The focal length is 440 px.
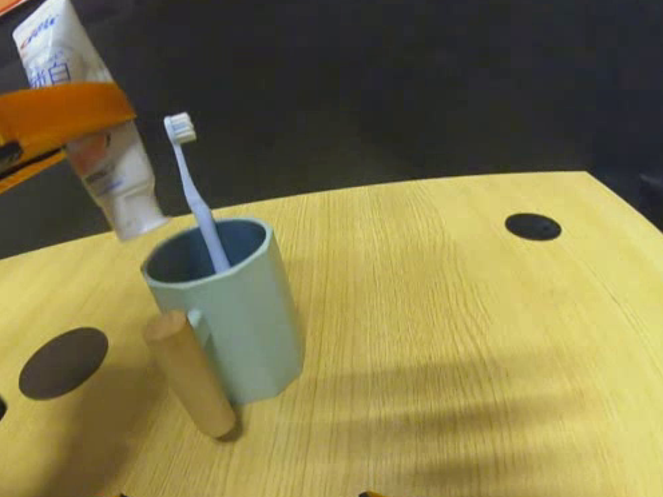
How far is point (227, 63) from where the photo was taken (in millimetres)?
391

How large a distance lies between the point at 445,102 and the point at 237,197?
0.891 ft

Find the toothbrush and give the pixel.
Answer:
(193, 183)

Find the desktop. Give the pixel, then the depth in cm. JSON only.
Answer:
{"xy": [513, 369], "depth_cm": 23.0}

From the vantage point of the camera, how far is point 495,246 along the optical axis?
0.353 m

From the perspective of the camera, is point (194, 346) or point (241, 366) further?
point (241, 366)

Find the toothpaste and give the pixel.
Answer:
[95, 148]

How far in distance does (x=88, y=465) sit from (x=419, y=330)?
0.236 m

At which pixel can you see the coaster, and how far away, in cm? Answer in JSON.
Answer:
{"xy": [63, 362], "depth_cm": 29.8}

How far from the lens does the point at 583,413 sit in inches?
7.50

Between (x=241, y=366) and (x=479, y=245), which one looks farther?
(x=479, y=245)

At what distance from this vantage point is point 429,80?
406 mm

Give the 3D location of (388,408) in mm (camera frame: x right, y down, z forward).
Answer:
(35, 97, 221)

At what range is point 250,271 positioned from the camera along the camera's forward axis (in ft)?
0.686

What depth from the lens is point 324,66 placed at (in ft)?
1.304

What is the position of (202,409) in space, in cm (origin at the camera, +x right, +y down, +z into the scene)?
(-6.1, 8.8, 18.7)

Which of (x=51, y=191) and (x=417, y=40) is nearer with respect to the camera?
(x=417, y=40)

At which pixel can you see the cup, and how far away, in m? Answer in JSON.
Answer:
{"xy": [227, 305], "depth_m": 0.205}

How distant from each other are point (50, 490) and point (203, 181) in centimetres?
40.4

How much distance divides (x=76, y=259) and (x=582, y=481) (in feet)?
1.890

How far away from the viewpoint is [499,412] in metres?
0.205

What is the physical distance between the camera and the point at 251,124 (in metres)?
0.441
